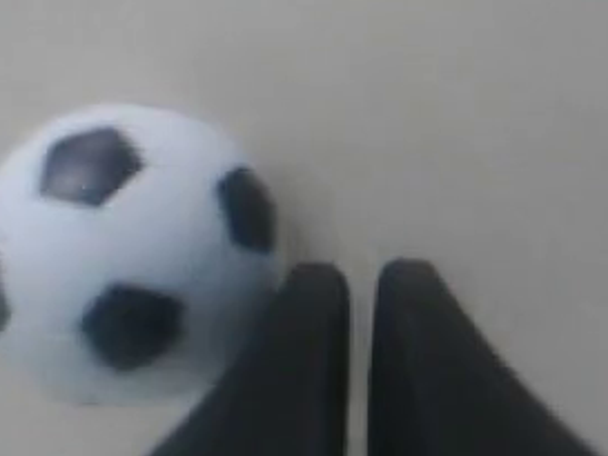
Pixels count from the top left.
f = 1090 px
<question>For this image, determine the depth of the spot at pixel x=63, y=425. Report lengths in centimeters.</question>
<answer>About 18.8 cm</answer>
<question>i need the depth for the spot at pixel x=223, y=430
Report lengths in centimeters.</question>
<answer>About 8.2 cm</answer>
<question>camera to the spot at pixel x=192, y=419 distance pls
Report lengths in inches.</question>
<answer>About 3.4 in</answer>
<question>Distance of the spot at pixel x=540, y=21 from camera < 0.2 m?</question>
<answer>Yes</answer>
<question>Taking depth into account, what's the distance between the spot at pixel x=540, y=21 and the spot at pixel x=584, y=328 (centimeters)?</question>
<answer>About 3.9 cm</answer>
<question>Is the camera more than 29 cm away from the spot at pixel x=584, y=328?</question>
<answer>No</answer>
